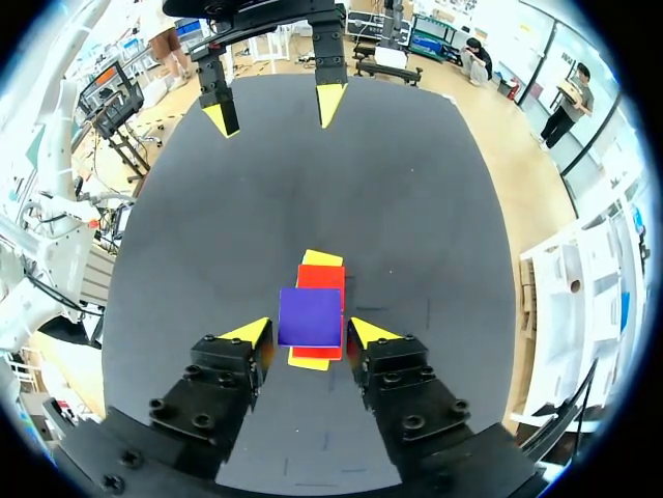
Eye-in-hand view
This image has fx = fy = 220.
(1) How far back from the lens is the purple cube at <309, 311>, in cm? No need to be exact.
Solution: 10 centimetres
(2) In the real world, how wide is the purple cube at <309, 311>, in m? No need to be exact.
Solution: 0.03 metres
